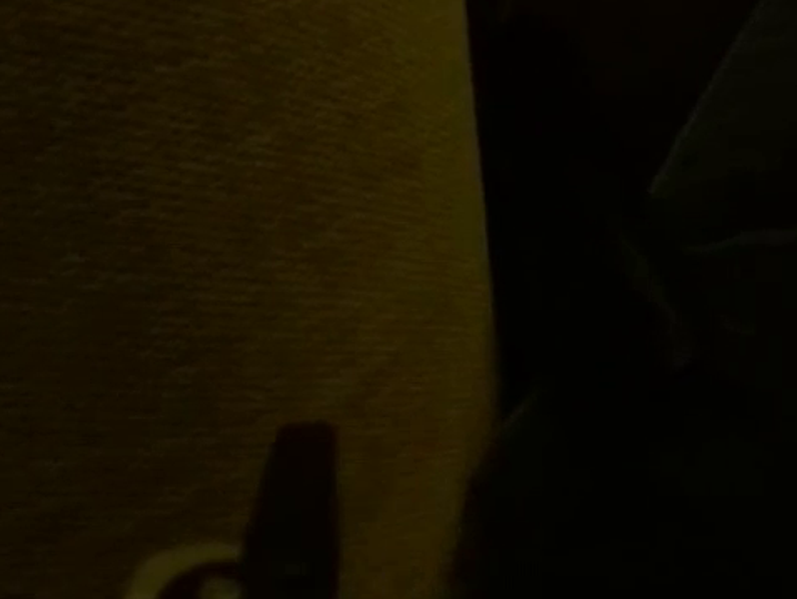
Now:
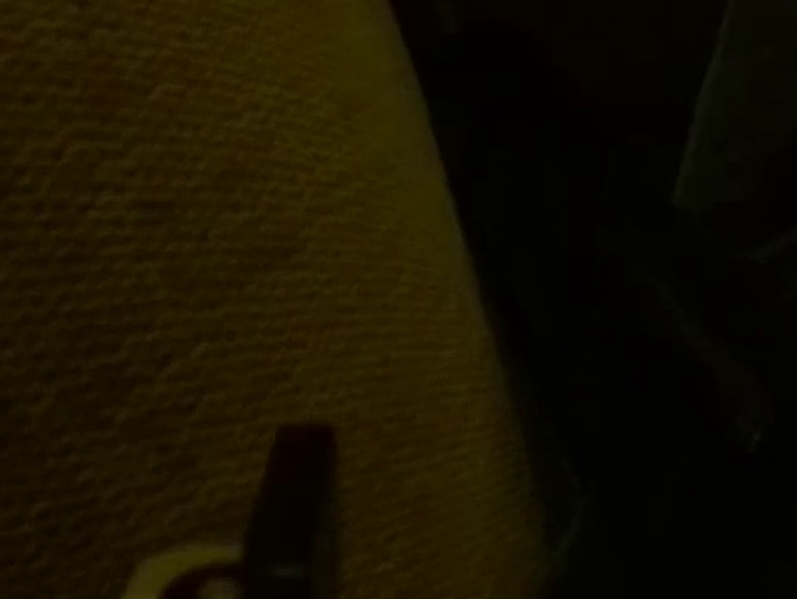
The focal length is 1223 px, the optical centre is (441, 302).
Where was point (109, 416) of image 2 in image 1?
[300, 243]
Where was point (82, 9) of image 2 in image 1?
out of view
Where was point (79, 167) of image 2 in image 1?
[318, 80]
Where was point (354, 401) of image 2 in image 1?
[423, 275]
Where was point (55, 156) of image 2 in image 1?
[308, 69]
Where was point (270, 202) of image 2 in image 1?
[408, 129]
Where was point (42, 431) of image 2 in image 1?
[265, 241]
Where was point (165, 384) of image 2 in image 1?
[332, 232]
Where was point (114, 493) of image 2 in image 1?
[292, 291]
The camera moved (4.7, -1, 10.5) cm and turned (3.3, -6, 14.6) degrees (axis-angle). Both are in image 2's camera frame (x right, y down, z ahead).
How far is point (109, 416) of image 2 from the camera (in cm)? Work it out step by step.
Same point in image 1: (300, 243)
Lens distortion: small
With the camera's turn undone = (300, 243) rotated by (-3.3, 6, -14.6) degrees = (426, 334)
Disparity in x = 426 − 109 = 317 px
Pixels from centre = 426 − 441 = -15 px
Depth = (focal length × move right − pixels from centre × move ahead) ÷ disparity = (1223 × 4.7 − (-15) × 10.5) ÷ 317 = (5748.1 − (-157.5)) ÷ 317 = 5905.6 ÷ 317 = 18.6 cm
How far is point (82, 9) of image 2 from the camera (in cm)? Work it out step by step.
Same point in image 1: out of view, so can't triangulate
Estimated depth ≈ 19.7 cm
